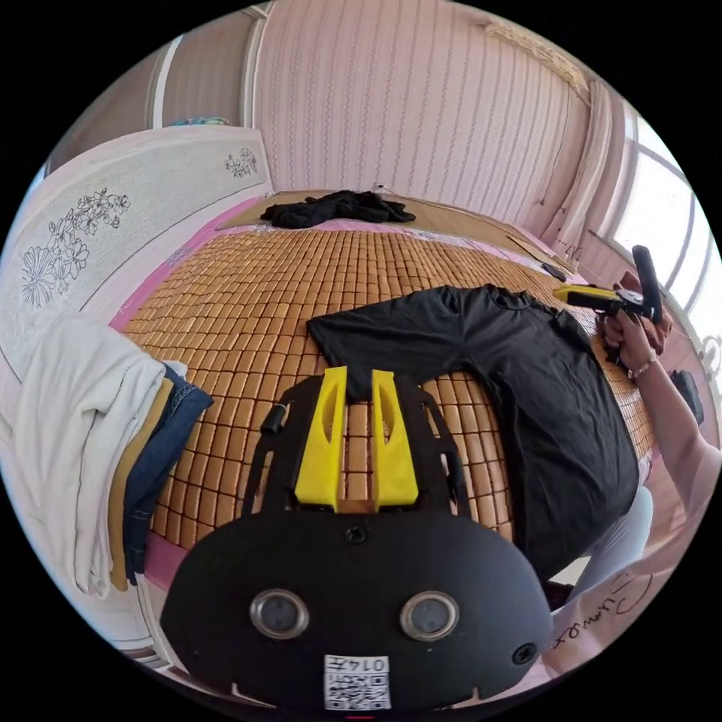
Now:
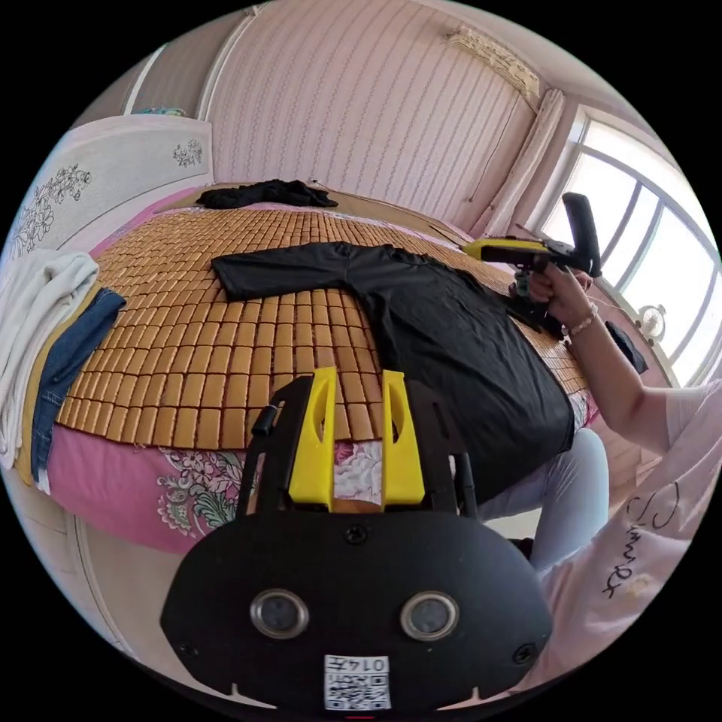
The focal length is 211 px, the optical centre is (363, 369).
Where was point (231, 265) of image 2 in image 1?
[333, 332]
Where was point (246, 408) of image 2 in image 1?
hidden
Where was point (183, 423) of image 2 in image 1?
hidden
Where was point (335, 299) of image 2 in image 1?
[463, 391]
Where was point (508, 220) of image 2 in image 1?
[581, 226]
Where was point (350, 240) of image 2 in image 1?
[450, 279]
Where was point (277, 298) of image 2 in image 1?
hidden
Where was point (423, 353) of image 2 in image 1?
[541, 455]
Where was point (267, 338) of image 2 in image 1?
hidden
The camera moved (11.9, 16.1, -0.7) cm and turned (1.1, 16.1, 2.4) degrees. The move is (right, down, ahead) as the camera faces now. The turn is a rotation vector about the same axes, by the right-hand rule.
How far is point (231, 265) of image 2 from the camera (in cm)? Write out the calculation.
Match in image 1: (333, 332)
Lens distortion: too large to triangulate
Depth ≈ 36.3 cm
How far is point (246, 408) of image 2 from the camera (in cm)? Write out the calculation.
Match in image 1: hidden, so can't triangulate
Depth ≈ 20.3 cm
